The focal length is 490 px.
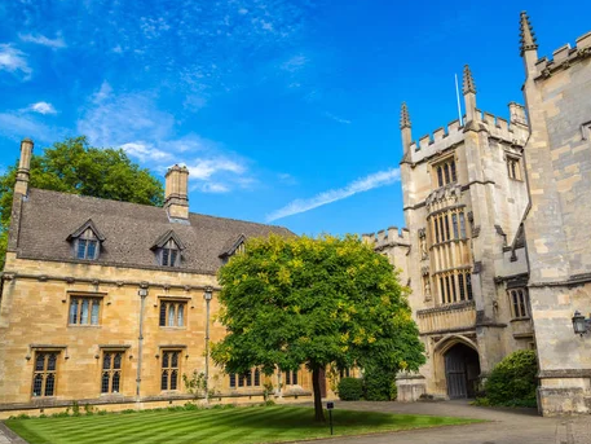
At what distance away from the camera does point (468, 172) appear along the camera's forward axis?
101ft

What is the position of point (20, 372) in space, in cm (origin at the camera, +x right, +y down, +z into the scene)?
(-1416, 773, 2564)

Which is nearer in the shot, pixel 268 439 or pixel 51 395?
pixel 268 439

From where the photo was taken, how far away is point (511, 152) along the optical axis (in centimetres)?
3284

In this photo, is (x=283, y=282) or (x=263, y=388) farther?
(x=263, y=388)

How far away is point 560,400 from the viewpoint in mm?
17995

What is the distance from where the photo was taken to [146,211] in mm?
35618

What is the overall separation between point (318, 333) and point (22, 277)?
18346 mm

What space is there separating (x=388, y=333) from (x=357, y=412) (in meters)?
7.18

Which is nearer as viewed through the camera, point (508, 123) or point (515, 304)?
point (515, 304)

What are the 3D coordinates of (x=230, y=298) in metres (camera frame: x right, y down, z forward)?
(-2.41, 2.86, 18.46)

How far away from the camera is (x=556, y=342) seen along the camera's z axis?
61.3ft

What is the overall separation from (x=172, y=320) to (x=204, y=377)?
160 inches

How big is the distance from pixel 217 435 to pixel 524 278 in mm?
19155

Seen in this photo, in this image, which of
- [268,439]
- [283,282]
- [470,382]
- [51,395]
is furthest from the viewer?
[470,382]

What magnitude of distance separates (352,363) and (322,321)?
73.4 inches

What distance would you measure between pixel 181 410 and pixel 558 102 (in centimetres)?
2451

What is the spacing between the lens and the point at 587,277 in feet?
60.3

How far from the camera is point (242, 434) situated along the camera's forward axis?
1606 centimetres

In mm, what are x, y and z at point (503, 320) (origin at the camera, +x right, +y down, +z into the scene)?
(11998, 5664, 27899)

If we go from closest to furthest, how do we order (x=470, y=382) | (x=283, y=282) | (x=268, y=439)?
(x=268, y=439)
(x=283, y=282)
(x=470, y=382)

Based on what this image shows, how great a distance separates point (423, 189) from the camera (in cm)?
3446

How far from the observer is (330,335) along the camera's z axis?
16498 mm
